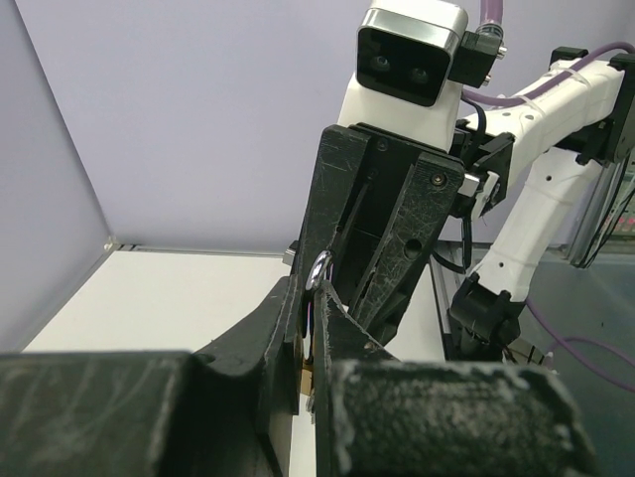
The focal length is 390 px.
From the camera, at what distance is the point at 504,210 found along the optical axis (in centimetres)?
77.2

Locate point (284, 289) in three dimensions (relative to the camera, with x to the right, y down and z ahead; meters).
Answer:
(-0.012, 0.016, 0.128)

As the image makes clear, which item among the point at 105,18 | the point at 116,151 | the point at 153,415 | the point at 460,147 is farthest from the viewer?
the point at 116,151

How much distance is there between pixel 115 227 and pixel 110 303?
0.895ft

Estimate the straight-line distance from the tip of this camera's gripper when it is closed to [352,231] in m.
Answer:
0.059

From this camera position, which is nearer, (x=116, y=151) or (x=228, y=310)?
(x=228, y=310)

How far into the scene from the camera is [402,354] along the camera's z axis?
24.03 inches

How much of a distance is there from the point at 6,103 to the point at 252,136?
41.0 centimetres

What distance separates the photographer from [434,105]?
18.0 centimetres

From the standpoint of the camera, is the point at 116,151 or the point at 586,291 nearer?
the point at 586,291

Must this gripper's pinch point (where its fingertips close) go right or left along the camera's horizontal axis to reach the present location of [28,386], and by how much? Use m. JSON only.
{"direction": "left", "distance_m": 0.021}

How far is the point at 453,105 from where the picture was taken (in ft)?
0.593

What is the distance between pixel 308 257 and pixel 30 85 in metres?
0.780

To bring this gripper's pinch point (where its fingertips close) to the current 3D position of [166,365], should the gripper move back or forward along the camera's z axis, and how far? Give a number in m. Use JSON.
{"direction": "back", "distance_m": 0.116}

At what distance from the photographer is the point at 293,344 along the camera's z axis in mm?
90

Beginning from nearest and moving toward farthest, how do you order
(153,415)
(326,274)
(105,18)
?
(153,415) < (326,274) < (105,18)

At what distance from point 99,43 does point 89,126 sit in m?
0.170

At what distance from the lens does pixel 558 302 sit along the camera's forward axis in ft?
2.262

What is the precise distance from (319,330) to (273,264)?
0.715m

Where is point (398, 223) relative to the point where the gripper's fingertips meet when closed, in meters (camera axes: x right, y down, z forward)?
(0.039, -0.025, 0.025)

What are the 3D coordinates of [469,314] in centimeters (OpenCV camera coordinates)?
(20.0, 9.7, 52.3)

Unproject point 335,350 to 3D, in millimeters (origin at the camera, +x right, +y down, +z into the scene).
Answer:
(3, 22, 80)

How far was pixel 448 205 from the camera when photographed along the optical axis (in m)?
0.172

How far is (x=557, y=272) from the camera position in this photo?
0.754 meters

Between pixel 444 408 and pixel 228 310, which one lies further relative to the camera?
pixel 228 310

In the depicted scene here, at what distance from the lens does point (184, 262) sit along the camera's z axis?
0.812 metres

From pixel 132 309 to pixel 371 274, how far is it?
2.111 feet
